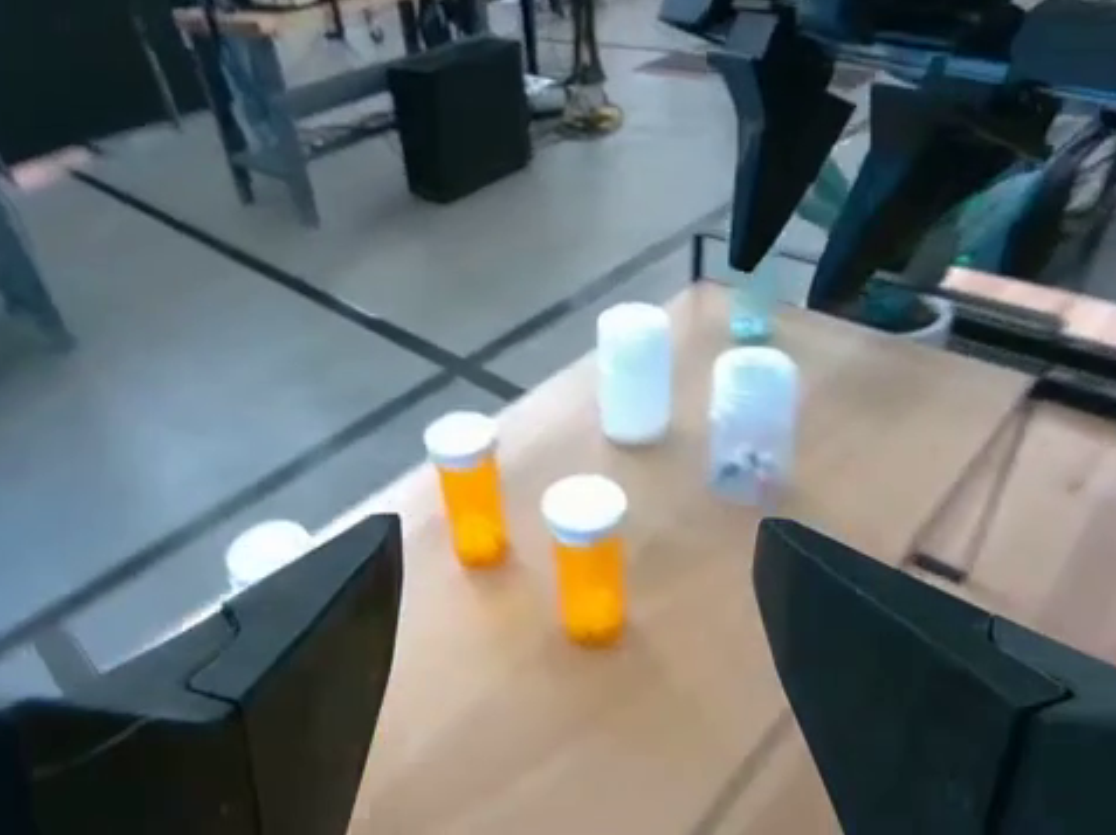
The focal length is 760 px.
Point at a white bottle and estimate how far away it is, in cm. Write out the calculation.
Location: (637, 359)
Endpoints: (635, 302), (635, 443)
Size in the image = 443 - 302 = 141 px
Physical size ≈ 6.5 cm
Depth = focal length × physical size / size in the image = 760 × 6.5 / 141 = 35.0 cm
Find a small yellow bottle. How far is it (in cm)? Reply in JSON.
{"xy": [464, 431], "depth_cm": 28.0}
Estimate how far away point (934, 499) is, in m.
0.310
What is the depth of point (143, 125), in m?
4.541
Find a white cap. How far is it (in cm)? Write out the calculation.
Location: (583, 501)
Endpoints: (548, 525), (621, 488)
Size in the image = √((621 - 548)² + (525 - 488)²) = 82 px
Physical size ≈ 2.7 cm
Depth = focal length × physical size / size in the image = 760 × 2.7 / 82 = 25.0 cm
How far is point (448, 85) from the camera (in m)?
3.149
